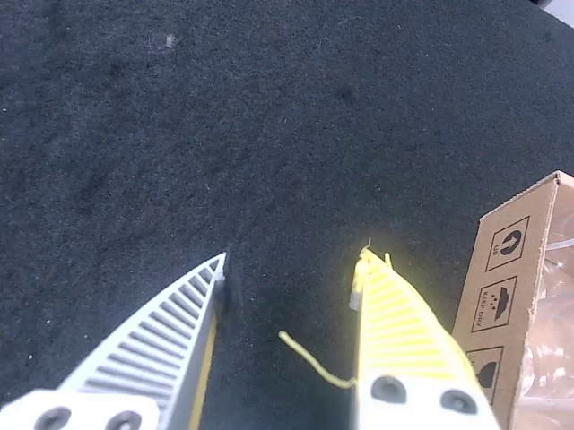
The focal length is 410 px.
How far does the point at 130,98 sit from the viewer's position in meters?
0.213

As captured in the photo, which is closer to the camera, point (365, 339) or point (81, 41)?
point (365, 339)

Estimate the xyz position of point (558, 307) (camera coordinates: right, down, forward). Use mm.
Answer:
(143, 50, 208)

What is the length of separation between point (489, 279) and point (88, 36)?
0.795 ft

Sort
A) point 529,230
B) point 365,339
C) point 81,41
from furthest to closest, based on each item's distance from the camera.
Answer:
point 81,41 → point 529,230 → point 365,339

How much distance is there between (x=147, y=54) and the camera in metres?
0.226

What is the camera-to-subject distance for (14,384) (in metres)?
0.152

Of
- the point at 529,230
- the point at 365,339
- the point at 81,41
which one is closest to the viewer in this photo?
the point at 365,339

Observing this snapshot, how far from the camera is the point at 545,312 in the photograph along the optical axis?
0.677 feet

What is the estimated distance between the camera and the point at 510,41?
31.4 centimetres

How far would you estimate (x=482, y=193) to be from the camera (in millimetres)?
238

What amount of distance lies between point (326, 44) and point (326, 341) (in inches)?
7.18

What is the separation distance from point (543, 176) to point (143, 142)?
24.1 centimetres

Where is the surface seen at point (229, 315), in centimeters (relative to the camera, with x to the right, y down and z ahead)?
(-2.1, 4.7, 18.0)

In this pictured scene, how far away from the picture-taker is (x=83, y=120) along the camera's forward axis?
20.2 centimetres

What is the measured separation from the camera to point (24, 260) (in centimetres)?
17.0

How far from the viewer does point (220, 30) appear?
245mm

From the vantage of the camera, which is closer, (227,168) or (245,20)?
(227,168)

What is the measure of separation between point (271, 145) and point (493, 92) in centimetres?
16.9

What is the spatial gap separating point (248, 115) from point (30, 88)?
0.109m

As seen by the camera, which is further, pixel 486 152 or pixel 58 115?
pixel 486 152

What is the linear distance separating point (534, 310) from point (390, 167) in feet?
0.342

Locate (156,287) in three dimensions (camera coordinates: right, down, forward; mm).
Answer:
(-52, 34, 177)
